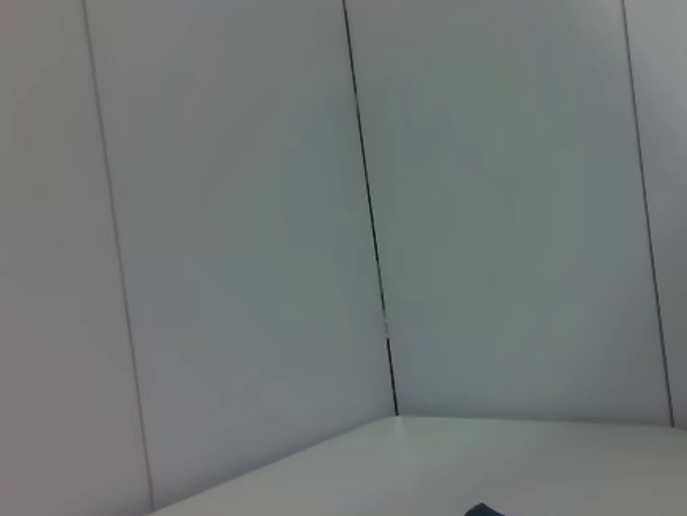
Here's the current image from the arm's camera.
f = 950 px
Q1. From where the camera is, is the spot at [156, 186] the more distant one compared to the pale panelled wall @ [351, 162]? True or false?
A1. False

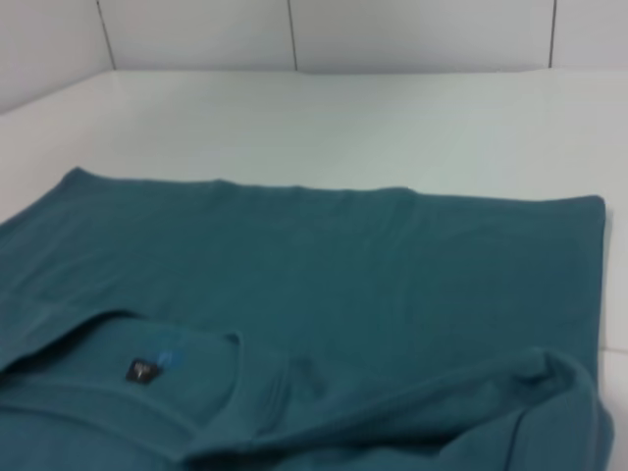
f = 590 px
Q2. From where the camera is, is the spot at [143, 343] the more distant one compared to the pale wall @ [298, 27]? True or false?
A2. False

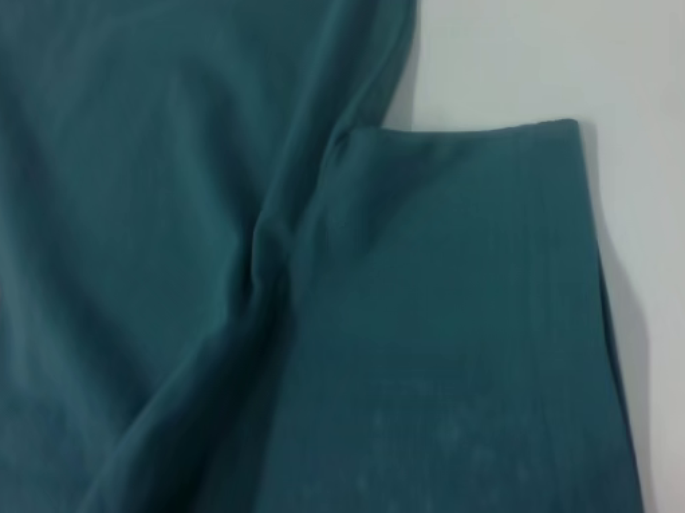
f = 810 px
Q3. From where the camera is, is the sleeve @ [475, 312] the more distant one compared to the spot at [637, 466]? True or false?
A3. True

